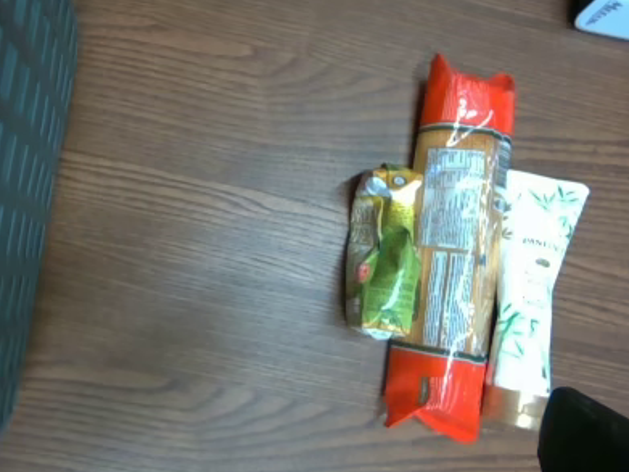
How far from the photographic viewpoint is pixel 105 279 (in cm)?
40.7

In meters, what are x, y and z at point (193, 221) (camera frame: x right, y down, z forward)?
(-0.100, -0.012, 0.425)

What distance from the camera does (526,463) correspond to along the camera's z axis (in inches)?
18.41

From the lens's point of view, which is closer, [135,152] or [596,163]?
[135,152]

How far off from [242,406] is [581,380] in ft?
0.979

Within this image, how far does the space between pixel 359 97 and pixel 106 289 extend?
0.269 meters

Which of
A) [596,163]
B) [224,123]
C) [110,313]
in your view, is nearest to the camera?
[110,313]

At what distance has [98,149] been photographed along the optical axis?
0.413 metres

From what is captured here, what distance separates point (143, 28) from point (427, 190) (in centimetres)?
27.4

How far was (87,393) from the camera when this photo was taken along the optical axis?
0.398 m

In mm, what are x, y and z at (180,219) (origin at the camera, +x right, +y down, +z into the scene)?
(-111, -13, 423)

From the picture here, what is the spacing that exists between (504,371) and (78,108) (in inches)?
15.85

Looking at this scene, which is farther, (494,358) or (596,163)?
(596,163)

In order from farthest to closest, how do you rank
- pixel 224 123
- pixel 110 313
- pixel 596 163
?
pixel 596 163
pixel 224 123
pixel 110 313

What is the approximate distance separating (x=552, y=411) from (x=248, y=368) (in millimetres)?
358

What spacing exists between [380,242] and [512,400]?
16.1 cm

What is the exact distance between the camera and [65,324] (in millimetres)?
398

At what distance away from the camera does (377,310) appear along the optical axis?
1.283 feet

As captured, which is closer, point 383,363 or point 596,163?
point 383,363

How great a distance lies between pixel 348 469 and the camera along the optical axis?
43.6 centimetres

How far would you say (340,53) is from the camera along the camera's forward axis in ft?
1.517

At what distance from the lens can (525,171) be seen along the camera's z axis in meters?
0.489

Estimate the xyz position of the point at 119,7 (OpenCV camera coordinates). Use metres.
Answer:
(-0.166, -0.195, 0.426)
